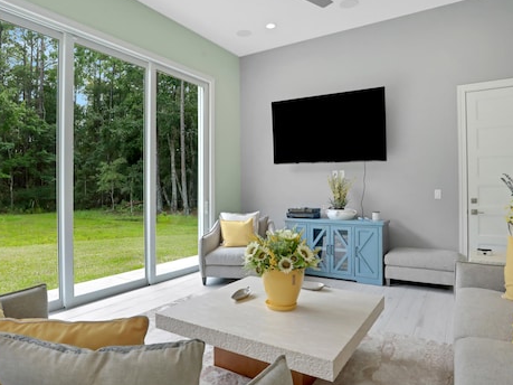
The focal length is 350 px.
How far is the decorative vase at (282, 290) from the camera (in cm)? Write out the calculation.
Endpoints: (261, 277), (304, 277)
Actual span ≈ 25.4 cm
Span in the image = 304 - 261 = 43 px
Distance = focal length · actual span / span in the image = 350 · 25.4 / 43 = 206.7 cm
